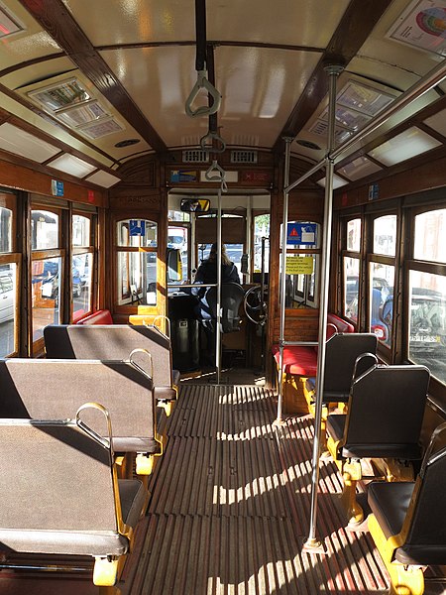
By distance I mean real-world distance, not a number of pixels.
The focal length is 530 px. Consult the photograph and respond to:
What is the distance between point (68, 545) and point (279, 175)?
4402 millimetres

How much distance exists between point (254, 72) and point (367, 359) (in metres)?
2.01

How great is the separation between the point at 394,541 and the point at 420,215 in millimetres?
2268

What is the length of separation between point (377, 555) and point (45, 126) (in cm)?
309

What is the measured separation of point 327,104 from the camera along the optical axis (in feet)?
10.8

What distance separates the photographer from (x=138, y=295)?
6051 millimetres

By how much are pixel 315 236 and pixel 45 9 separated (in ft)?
13.5

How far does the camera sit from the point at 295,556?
2.65m

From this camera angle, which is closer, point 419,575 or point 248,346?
point 419,575

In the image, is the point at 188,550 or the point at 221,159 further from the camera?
the point at 221,159

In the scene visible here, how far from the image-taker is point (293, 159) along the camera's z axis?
5.52 m

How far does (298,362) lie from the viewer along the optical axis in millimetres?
4914

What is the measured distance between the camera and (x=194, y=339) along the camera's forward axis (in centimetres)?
636

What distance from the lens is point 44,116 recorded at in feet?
10.4

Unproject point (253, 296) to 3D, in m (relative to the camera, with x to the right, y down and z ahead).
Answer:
(0.38, -0.02, 6.67)

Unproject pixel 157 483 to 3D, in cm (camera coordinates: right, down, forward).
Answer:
(-43, 120, 346)

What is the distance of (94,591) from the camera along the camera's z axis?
88.7 inches

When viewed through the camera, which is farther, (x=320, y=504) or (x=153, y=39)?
(x=320, y=504)

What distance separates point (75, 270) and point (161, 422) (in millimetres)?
2287

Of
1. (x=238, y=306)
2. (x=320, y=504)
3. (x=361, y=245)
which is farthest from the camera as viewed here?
(x=238, y=306)

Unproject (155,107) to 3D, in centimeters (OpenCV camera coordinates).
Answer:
(-46, -130, 366)

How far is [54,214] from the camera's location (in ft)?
14.9

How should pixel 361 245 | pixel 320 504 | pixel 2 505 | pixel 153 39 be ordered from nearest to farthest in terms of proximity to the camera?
pixel 2 505, pixel 153 39, pixel 320 504, pixel 361 245
